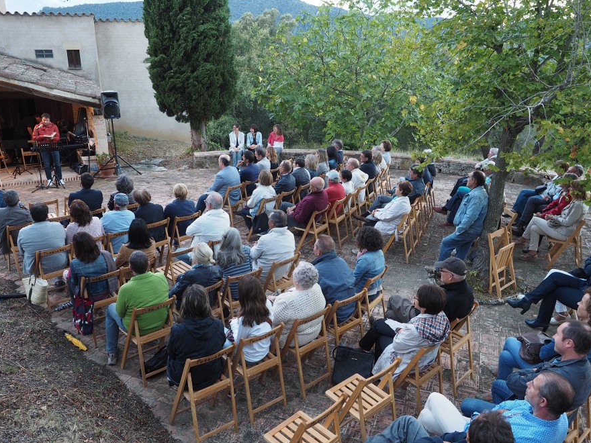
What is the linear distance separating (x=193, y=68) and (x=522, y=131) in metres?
10.5

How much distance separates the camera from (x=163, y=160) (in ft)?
48.3

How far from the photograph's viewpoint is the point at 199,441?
353cm

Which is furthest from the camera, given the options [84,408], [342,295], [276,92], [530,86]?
[276,92]

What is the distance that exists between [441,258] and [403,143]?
17.1 m

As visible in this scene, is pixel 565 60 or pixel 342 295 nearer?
pixel 342 295

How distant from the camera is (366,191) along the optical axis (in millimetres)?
8457

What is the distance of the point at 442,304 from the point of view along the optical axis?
3739 millimetres

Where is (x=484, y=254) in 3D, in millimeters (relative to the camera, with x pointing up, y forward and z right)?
(-451, 6599, 2610)

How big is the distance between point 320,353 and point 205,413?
1372 millimetres

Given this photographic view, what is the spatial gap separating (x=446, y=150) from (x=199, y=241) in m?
3.27

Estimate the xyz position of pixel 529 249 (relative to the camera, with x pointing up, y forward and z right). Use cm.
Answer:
(-42, 727, 355)

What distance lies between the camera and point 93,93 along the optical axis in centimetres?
1205

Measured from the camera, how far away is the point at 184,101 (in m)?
14.5

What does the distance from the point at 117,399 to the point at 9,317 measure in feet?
6.45

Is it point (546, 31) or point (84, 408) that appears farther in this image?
point (546, 31)

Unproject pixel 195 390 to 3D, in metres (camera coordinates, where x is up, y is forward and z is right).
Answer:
(-1.33, 3.68, -0.78)

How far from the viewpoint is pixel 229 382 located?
3707 millimetres

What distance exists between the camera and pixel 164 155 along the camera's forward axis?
52.5 ft

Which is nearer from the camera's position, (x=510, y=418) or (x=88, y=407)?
(x=510, y=418)

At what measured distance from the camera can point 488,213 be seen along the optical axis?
264 inches

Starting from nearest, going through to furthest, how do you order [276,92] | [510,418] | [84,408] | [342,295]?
[510,418] → [84,408] → [342,295] → [276,92]

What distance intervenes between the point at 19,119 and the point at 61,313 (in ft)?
40.6
